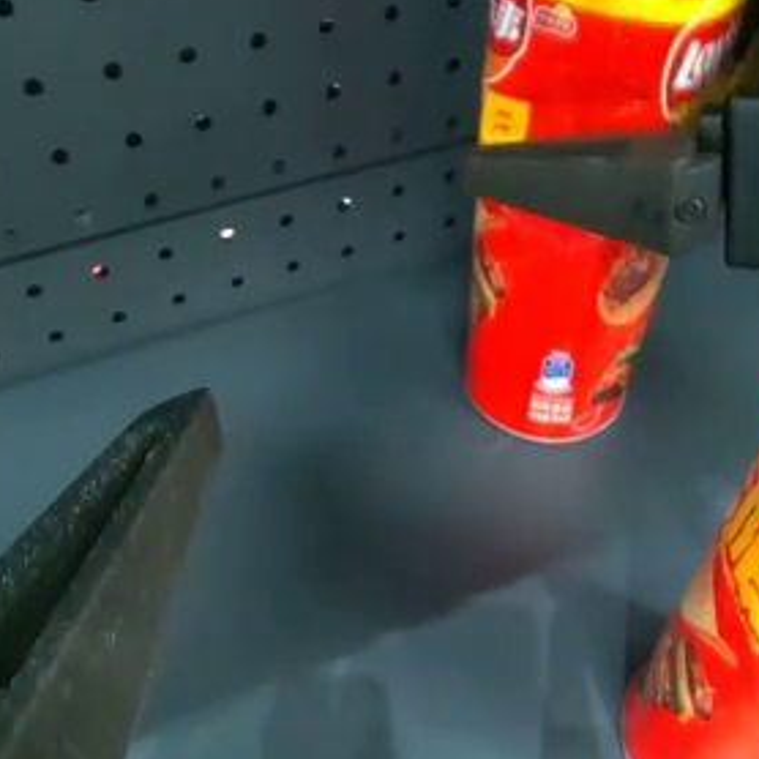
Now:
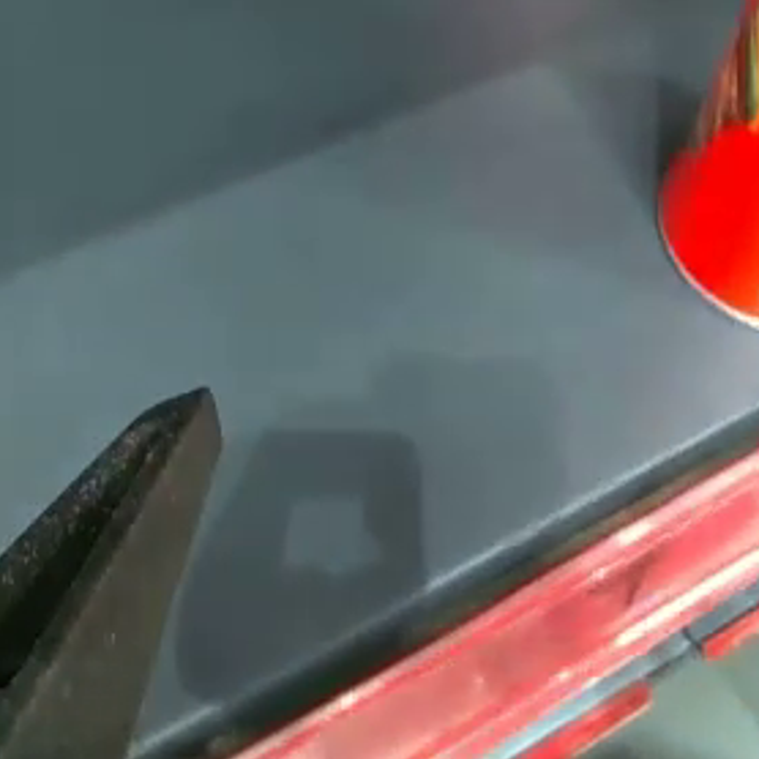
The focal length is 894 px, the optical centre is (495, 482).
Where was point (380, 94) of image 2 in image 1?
[403, 604]
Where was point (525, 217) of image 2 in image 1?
[512, 721]
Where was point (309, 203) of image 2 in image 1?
[337, 702]
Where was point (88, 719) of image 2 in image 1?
on the gripper
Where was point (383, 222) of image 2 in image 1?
[395, 722]
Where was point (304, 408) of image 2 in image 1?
out of view
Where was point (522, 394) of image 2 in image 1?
out of view
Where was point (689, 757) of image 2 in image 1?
out of view
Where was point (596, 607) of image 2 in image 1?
out of view
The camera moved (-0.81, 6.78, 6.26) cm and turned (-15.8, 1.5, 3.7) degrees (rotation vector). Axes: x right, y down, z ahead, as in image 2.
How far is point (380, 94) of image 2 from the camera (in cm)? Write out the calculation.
In image 1: (403, 604)
Lens distortion: small
With the camera's turn undone = (403, 604) rotated by (15.8, -1.5, -3.7) degrees = (379, 363)
Parallax in y = 363 − 94 = 269 px
Pixels from centre = 363 − 482 = -119 px
Depth = (focal length × move down − pixels from centre × move ahead) / parallax = (894 × 6.78 − (-119) × 6.26) / 269 = (6061.32 − (-744.94)) / 269 = 6806.26 / 269 = 25.3 cm
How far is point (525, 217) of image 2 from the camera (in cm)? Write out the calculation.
In image 1: (512, 721)
Lens distortion: small
With the camera's turn undone = (512, 721) rotated by (15.8, -1.5, -3.7) degrees = (495, 468)
Parallax in y = 468 − 217 = 251 px
Pixels from centre = 468 − 482 = -14 px
Depth = (focal length × move down − pixels from centre × move ahead) / parallax = (894 × 6.78 − (-14) × 6.26) / 251 = (6061.32 − (-87.64)) / 251 = 6148.96 / 251 = 24.5 cm
